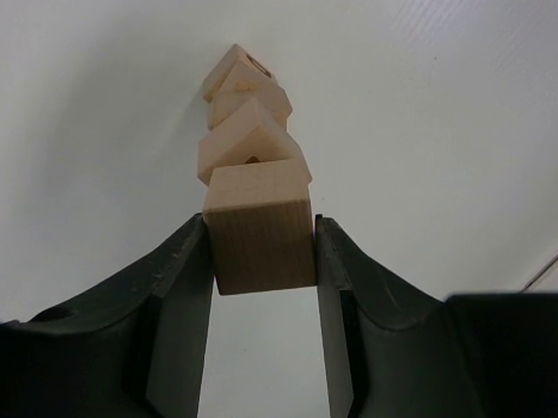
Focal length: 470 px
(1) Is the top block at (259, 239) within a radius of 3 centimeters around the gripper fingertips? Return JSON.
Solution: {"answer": true}
